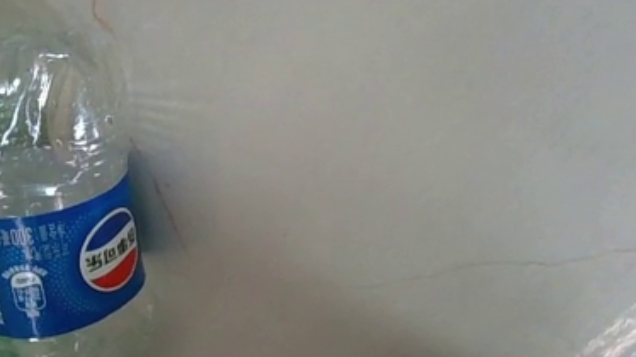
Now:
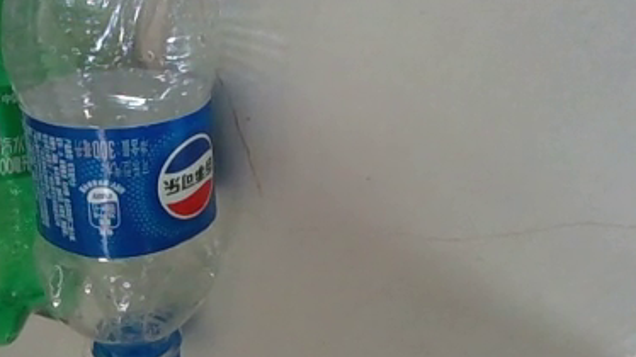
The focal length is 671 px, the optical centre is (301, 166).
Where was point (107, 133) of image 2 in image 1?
[24, 221]
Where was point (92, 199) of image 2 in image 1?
[16, 284]
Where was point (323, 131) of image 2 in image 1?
[239, 193]
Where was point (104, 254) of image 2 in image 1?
[34, 334]
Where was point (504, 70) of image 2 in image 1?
[395, 127]
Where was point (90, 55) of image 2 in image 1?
out of view
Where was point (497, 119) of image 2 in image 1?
[395, 173]
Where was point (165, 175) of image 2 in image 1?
[86, 253]
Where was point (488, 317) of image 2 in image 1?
[410, 356]
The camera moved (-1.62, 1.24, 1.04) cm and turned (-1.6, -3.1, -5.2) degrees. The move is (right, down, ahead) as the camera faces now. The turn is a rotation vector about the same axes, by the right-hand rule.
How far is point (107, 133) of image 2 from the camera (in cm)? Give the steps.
In image 1: (24, 221)
Lens distortion: small
With the camera's turn undone = (24, 221) rotated by (1.6, 3.1, 5.2) degrees = (63, 178)
Shift in y = 178 - 133 = 45 px
Pixels from centre = 178 - 166 = 12 px
Depth = (focal length · move down - pixels from centre · move ahead) / shift = (671 · 1.24 - 12 · 1.04) / 45 = (832.04 - 12.48) / 45 = 819.56 / 45 = 18.2 cm
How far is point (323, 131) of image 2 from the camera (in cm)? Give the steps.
In image 1: (239, 193)
Lens distortion: small
With the camera's turn undone = (239, 193) rotated by (1.6, 3.1, 5.2) degrees = (274, 170)
Shift in x = 274 - 323 = -49 px
Pixels from centre = 274 - 301 = -27 px
Depth = (focal length · move right - pixels from centre · move ahead) / shift = (671 · (-1.62) - (-27) · 1.04) / (-49) = (-1087.02 - (-28.08)) / (-49) = -1058.94 / (-49) = 21.6 cm
